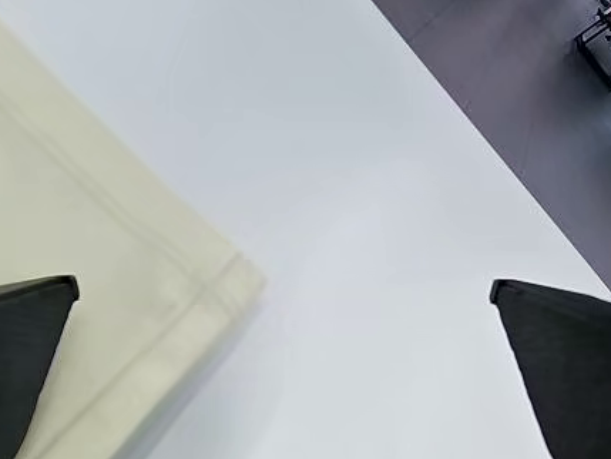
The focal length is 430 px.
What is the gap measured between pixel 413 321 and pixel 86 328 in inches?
4.73

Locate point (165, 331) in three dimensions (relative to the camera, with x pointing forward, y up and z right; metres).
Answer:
(0.106, -0.026, -0.035)

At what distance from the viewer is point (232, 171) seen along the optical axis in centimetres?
14.7

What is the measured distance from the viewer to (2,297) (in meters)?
0.069

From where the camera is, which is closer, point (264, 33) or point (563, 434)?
point (563, 434)

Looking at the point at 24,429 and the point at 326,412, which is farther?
the point at 326,412

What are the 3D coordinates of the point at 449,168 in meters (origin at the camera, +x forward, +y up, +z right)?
(0.245, 0.033, 0.079)

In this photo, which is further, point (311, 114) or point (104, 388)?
point (311, 114)

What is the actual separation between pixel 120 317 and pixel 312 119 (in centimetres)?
12.2

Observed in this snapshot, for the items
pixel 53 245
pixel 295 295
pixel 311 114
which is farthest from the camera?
pixel 311 114

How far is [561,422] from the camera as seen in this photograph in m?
0.075

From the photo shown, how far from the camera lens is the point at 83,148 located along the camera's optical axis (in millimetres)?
116

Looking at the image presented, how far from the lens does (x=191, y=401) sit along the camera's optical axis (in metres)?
0.102

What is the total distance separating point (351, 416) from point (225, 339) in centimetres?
4.8

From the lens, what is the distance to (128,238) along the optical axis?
111mm

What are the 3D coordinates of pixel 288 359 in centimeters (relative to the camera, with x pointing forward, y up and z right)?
(12.5, -3.9, -0.5)

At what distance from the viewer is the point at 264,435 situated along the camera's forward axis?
0.360 ft

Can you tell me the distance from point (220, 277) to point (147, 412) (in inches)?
1.62

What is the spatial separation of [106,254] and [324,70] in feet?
0.481

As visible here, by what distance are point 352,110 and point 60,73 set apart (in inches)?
5.04

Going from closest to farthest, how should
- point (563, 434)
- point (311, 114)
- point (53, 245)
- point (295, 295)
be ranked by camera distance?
point (563, 434), point (53, 245), point (295, 295), point (311, 114)

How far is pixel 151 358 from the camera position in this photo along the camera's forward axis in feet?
0.330

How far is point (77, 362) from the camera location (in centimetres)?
9.1
